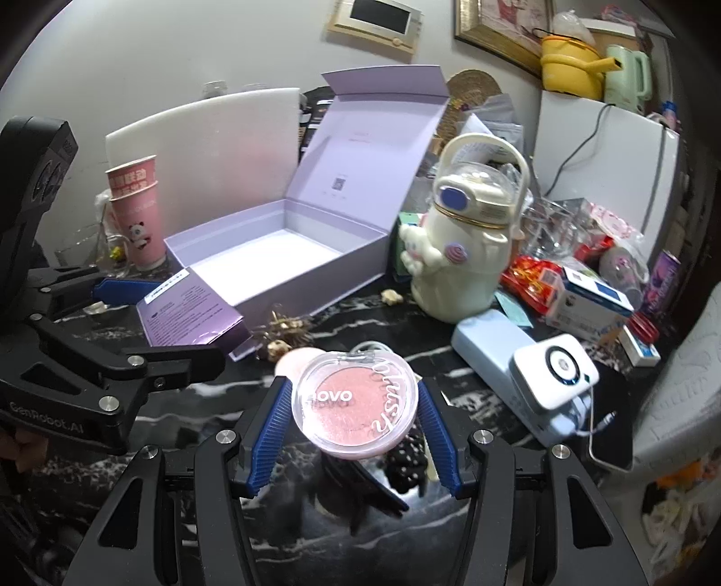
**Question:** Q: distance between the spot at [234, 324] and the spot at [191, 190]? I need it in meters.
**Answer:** 0.374

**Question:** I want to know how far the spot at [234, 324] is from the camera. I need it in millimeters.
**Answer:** 128

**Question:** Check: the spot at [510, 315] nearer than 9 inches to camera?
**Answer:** no

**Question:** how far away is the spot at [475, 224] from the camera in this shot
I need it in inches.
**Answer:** 8.7

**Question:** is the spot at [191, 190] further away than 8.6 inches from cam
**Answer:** yes

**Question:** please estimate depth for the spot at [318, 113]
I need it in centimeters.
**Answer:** 43.1

